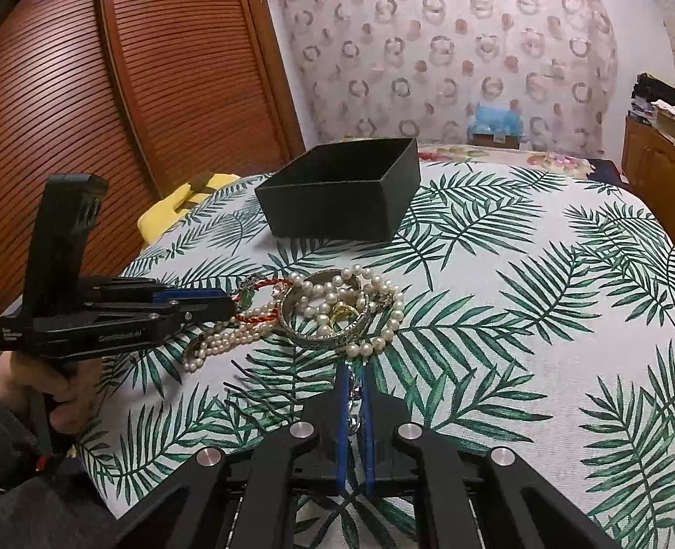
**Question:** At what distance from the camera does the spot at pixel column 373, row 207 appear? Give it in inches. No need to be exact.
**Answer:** 9 in.

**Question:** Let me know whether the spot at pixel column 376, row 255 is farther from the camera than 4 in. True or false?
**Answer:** True.

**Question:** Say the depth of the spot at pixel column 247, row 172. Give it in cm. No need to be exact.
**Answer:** 120 cm.

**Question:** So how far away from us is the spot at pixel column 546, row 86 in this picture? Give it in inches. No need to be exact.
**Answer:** 50 in.

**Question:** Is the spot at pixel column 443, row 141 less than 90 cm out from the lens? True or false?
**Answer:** False.

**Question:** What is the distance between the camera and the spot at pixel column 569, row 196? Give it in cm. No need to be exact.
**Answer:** 25 cm.

